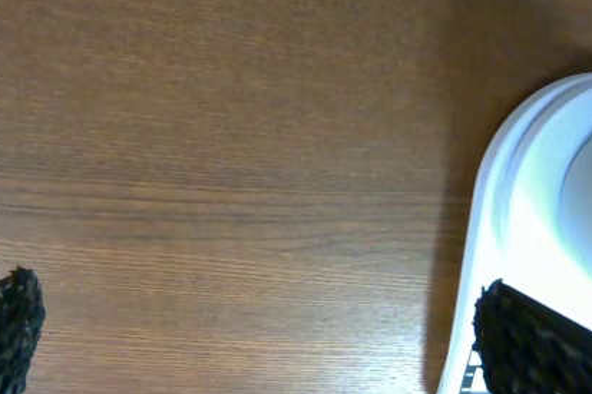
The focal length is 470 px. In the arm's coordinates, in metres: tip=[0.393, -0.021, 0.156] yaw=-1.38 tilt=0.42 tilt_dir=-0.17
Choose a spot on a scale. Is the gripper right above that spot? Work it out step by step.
Scale: pixel (516, 254)
Spot straight below the gripper: (218, 181)
Gap right in the picture ~ 0.164 m
Gap up in the picture ~ -0.038 m
Picture right, in the arm's axes = (cos(yaw), sin(yaw)) = (cos(-1.38), sin(-1.38)) = (0.190, -0.982)
Picture up, in the arm's axes = (-sin(yaw), cos(yaw)) = (0.982, 0.190)
Move = gap right * picture right + gap up * picture up = 0.164 * (0.190, -0.982) + (-0.038) * (0.982, 0.190) = (-0.006, -0.168) m
Target = tip + move = (0.393, -0.021) + (-0.006, -0.168) = (0.387, -0.189) m
Distance to move = sqrt((-0.006)**2 + (-0.168)**2) = 0.168 m
Lined up (within 0.02 m)? 0.168 >= 0.02, so no
